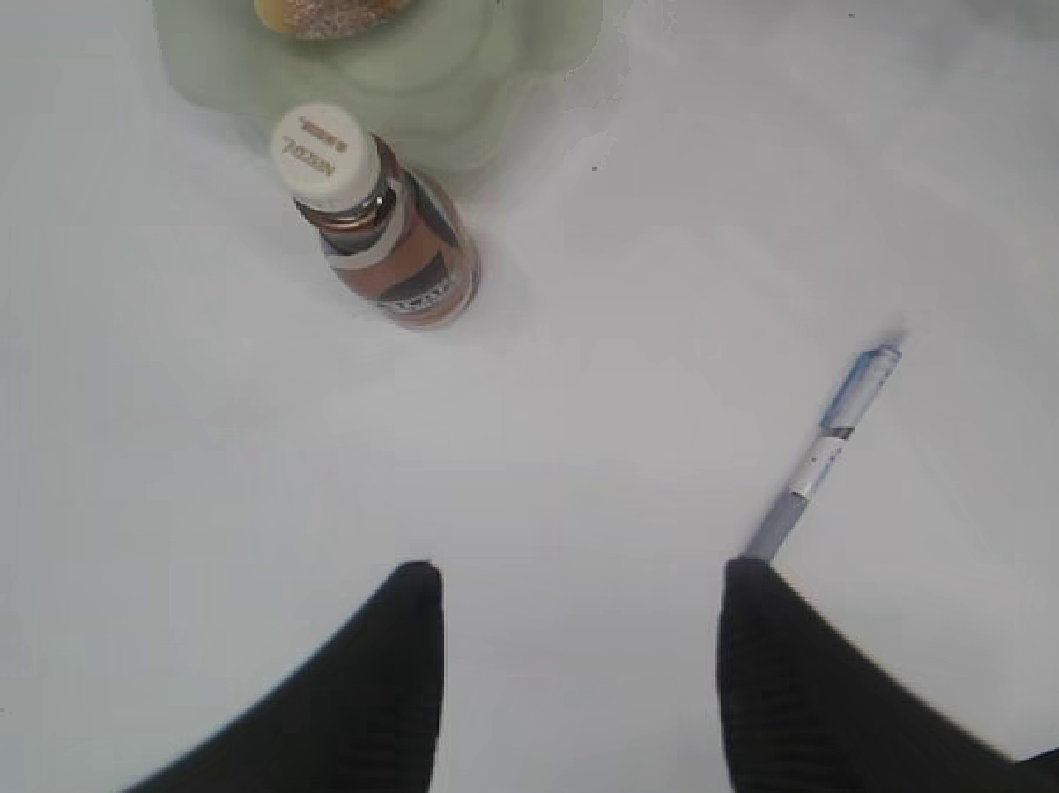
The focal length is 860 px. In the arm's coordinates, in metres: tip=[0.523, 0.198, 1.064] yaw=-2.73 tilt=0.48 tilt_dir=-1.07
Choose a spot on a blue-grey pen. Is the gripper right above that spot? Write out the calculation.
Blue-grey pen: at (874, 365)
Going straight down, the gripper lands at: (603, 529)
Offset right in the image: about 0.129 m
Offset up in the image: about 0.078 m
Image right, in the arm's axes = (cos(yaw), sin(yaw)) = (cos(-2.73), sin(-2.73)) = (-0.916, -0.400)
Image up, in the arm's axes = (-sin(yaw), cos(yaw)) = (0.400, -0.916)
Move = offset right * image right + offset up * image up = 0.129 * (-0.916, -0.400) + 0.078 * (0.400, -0.916) = (-0.087, -0.123) m
New position = tip + move = (0.523, 0.198) + (-0.087, -0.123) = (0.436, 0.075) m
Length of the move = sqrt((-0.087)^2 + (-0.123)^2) = 0.151 m
Lined up (within 0.02 m)? 0.151 >= 0.02, so no
